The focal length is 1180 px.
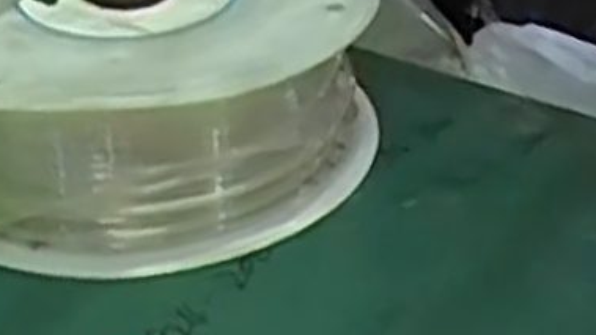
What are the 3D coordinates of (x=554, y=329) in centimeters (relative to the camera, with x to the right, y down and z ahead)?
(13.6, 8.6, 61.8)

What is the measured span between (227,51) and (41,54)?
102 millimetres

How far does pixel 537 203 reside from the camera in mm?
707

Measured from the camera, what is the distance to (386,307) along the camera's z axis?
63.5cm

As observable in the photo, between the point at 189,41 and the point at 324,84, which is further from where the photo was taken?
the point at 324,84

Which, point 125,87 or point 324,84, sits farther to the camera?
point 324,84

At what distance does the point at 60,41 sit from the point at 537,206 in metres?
0.294

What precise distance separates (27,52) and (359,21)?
0.188m

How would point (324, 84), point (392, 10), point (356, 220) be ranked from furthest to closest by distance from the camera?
point (392, 10) > point (324, 84) > point (356, 220)

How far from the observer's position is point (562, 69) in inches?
65.74

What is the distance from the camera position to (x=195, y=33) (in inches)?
27.22

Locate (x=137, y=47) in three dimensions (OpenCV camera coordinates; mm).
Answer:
(-90, -68, 681)

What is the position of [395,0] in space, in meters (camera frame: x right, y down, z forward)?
(0.144, -0.246, 1.735)

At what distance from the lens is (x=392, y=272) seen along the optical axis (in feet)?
2.162

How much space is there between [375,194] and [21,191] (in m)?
0.207

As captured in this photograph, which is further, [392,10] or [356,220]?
[392,10]

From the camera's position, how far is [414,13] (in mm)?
1753

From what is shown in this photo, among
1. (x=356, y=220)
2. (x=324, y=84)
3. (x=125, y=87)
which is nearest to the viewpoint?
(x=125, y=87)

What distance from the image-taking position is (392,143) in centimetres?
78.9

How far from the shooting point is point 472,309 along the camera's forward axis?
2.085 ft

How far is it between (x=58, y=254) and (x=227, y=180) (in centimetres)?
10.8

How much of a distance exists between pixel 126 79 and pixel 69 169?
0.072m

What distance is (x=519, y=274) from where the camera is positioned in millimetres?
653
